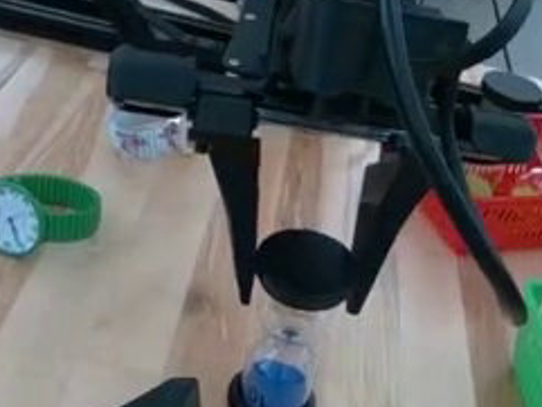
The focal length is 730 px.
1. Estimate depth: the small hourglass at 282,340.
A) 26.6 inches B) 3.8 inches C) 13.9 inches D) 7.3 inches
C
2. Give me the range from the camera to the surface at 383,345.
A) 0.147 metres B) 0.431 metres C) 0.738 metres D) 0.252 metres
B
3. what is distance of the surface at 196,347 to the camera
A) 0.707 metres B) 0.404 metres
B
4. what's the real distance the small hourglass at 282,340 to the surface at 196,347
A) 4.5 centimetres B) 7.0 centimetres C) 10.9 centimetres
B
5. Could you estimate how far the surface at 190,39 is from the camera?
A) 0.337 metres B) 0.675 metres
B
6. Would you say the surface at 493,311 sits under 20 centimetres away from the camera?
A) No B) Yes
A
